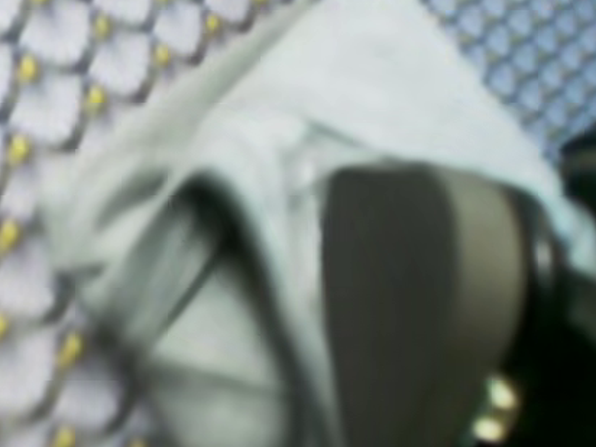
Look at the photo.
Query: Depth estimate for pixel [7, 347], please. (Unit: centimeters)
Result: 21.3 centimeters.
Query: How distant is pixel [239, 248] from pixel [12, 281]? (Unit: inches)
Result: 2.9 inches.
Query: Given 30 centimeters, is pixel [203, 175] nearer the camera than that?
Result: Yes.
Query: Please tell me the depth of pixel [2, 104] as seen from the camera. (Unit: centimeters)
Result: 23.1 centimeters.
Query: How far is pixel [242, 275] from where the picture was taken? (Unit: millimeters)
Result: 255 millimeters.
